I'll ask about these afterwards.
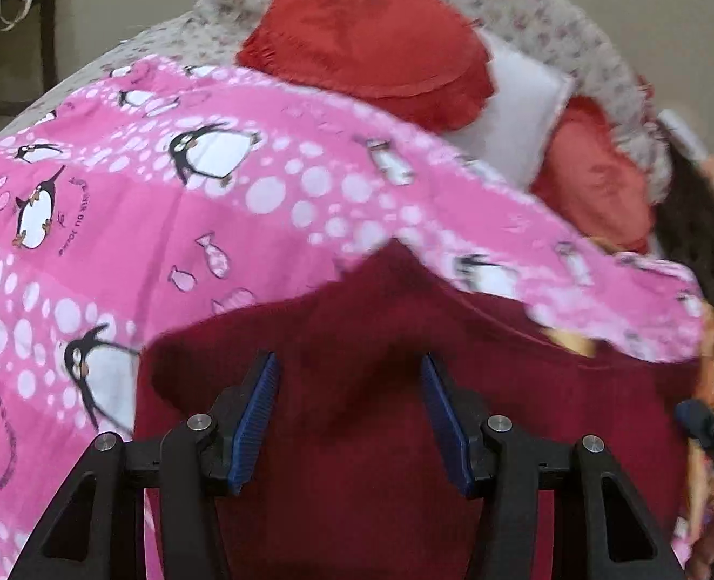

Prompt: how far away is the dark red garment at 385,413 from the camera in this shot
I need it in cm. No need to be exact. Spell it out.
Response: Thirteen centimetres

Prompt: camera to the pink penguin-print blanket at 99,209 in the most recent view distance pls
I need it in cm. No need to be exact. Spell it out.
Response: Thirteen centimetres

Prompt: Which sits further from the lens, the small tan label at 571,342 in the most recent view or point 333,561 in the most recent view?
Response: The small tan label at 571,342 in the most recent view

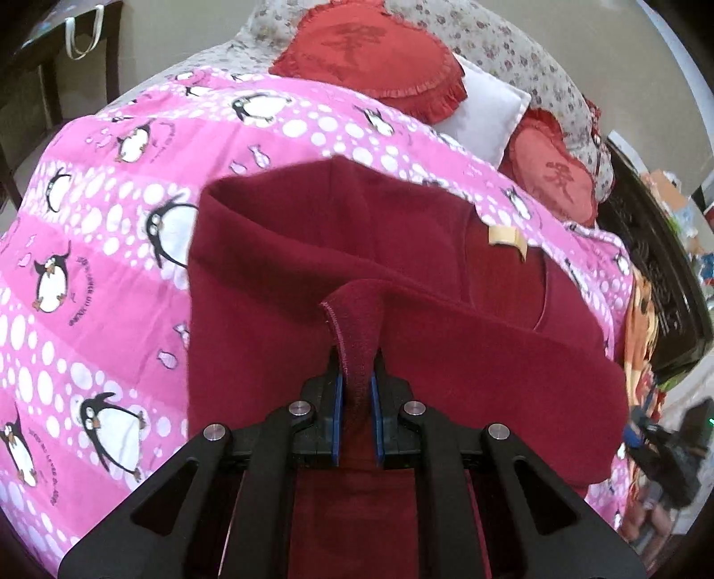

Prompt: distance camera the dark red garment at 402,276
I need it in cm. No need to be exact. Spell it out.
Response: Fifteen centimetres

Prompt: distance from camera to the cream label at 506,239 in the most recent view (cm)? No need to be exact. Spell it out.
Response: Twenty centimetres

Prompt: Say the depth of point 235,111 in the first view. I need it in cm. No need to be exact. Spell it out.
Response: Nineteen centimetres

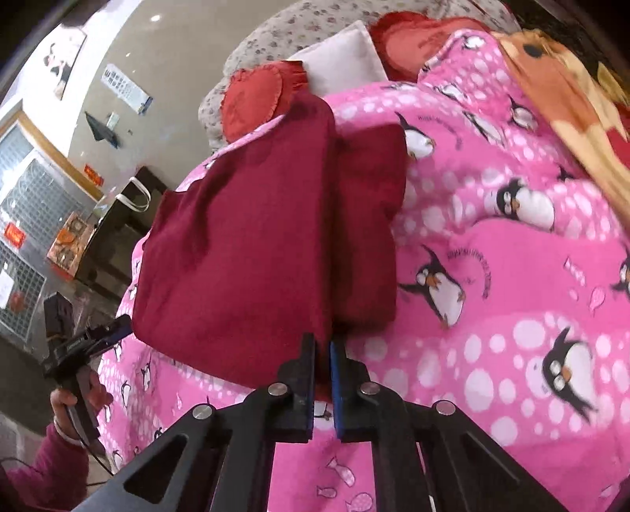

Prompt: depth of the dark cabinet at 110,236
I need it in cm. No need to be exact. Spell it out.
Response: One hundred twenty-three centimetres

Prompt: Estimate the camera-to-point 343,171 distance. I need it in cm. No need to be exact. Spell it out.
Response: Fifteen centimetres

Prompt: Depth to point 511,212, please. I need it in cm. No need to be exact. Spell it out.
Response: Twelve centimetres

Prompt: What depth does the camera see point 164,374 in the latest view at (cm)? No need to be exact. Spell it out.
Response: Twenty-five centimetres

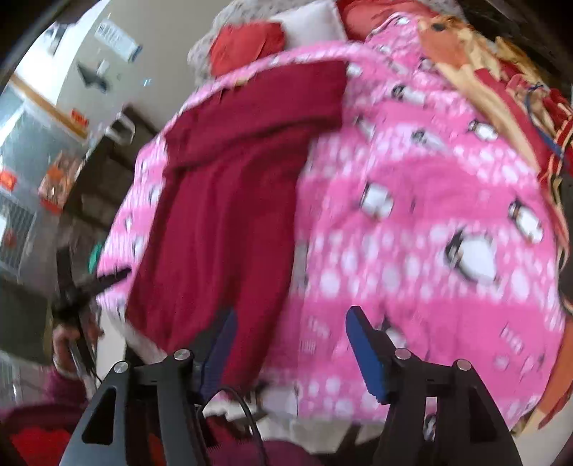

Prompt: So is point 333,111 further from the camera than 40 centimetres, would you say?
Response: Nope

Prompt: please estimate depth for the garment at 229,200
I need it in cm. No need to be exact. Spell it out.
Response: Twenty-five centimetres

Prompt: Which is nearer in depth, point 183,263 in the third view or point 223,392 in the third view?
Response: Point 223,392 in the third view

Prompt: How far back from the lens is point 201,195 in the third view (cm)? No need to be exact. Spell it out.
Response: Twenty-five centimetres

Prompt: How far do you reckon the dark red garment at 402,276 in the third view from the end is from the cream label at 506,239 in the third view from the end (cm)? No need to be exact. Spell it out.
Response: Eleven centimetres

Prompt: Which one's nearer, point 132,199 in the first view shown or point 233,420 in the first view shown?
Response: Point 233,420 in the first view shown

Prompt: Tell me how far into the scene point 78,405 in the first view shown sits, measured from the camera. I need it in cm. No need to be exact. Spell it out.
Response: Eleven centimetres

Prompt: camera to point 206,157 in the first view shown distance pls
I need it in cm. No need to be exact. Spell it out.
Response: Sixteen centimetres

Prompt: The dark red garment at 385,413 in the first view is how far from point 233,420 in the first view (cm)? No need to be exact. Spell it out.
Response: Seven centimetres

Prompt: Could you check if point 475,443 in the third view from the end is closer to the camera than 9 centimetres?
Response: Yep

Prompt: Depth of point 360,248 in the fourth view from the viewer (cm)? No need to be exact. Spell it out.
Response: Nineteen centimetres

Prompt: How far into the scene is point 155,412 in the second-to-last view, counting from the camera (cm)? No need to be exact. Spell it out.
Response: Twenty-two centimetres

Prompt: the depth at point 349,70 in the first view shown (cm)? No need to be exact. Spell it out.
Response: Forty centimetres

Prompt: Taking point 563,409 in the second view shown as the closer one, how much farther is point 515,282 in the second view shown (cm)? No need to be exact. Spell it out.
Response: Five centimetres

